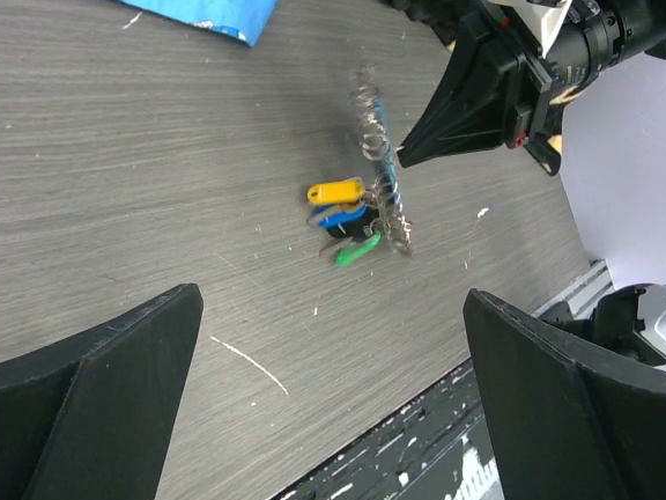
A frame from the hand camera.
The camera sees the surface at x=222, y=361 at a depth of 13.1 inches.
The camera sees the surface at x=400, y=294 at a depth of 18.3 inches.
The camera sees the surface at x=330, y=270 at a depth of 16.3 inches.
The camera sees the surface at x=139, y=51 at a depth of 13.4 inches.
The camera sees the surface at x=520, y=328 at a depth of 4.1 inches.
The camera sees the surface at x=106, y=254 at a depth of 11.7 inches.
